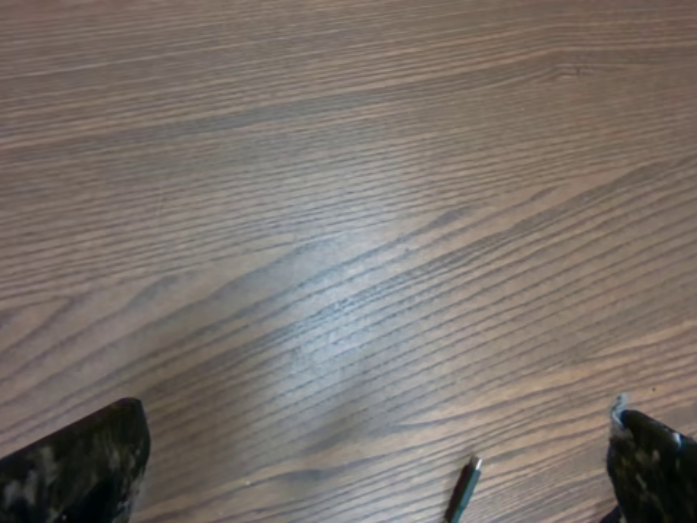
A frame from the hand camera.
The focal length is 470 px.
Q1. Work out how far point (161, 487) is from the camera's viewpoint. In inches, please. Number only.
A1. 10.2

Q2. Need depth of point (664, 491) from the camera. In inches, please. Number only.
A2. 2.9

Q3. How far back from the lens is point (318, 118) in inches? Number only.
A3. 12.2

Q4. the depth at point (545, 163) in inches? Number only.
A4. 13.0

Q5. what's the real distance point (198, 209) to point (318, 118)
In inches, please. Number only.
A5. 3.8

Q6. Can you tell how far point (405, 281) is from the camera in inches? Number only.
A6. 11.8

